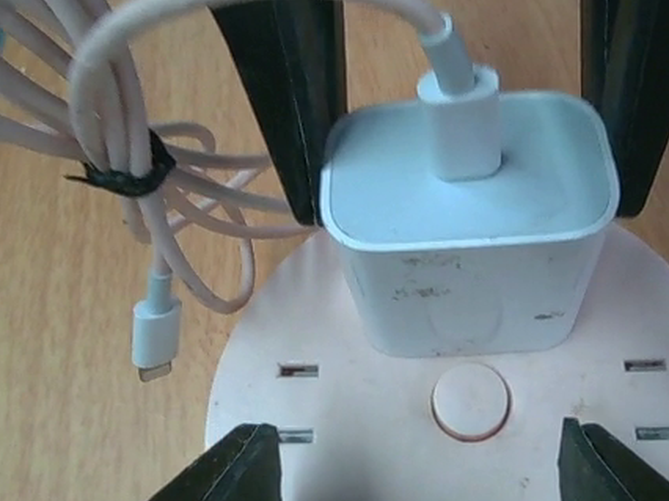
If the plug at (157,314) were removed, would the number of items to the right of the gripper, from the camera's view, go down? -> no
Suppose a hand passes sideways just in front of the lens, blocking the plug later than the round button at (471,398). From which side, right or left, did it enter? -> right
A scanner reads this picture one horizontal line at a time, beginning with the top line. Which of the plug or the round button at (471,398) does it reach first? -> the plug
